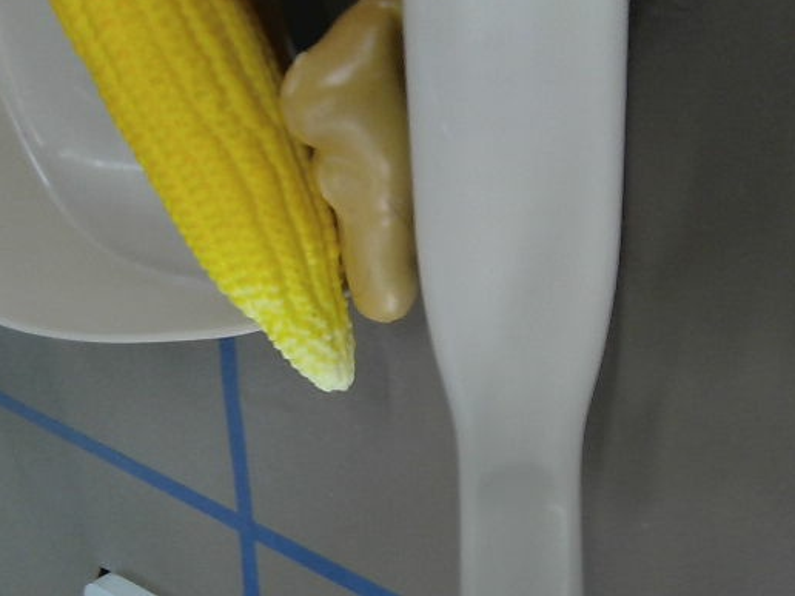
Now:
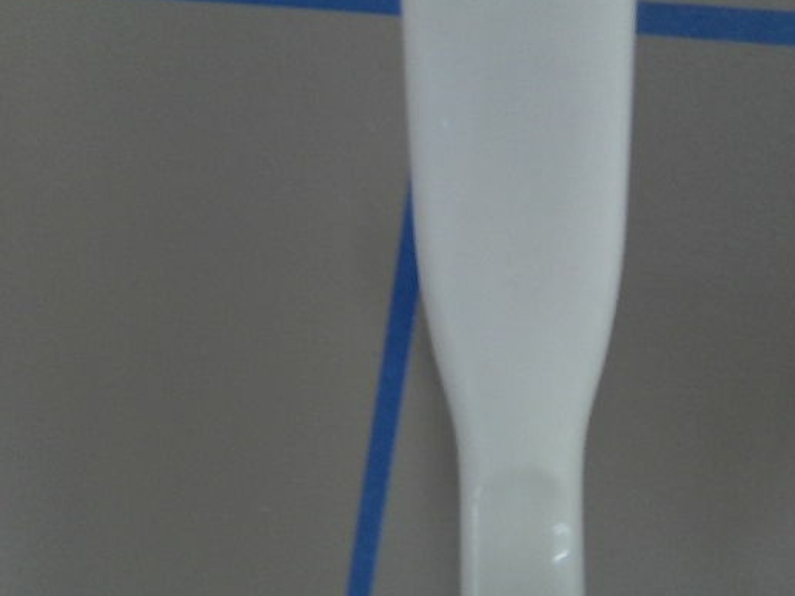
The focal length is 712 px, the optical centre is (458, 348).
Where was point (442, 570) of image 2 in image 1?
out of view
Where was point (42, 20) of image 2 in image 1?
out of view
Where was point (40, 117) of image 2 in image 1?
out of view
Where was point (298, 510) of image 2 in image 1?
out of view
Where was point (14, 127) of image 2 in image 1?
out of view
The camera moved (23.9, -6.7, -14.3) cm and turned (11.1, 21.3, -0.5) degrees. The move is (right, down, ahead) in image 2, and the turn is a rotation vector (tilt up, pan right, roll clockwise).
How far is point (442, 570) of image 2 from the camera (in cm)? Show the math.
In image 1: out of view, so can't triangulate
Estimated depth ≈ 27.2 cm
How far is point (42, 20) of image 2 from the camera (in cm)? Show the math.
In image 1: out of view, so can't triangulate
Estimated depth ≈ 28.1 cm
